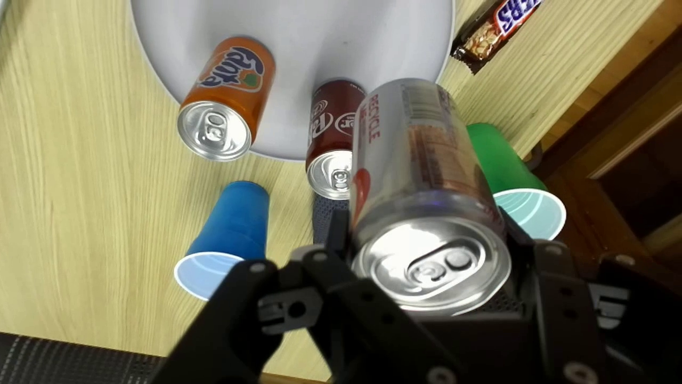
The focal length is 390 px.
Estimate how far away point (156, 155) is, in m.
0.433
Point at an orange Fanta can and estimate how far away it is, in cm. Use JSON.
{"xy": [224, 104], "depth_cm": 26.9}
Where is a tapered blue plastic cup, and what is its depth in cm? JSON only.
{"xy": [230, 240], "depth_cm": 38.0}
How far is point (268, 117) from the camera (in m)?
0.394
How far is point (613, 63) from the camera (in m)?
1.087
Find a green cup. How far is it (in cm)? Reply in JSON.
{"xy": [534, 207], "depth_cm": 36.1}
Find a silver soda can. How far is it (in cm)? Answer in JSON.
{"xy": [427, 224], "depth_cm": 12.8}
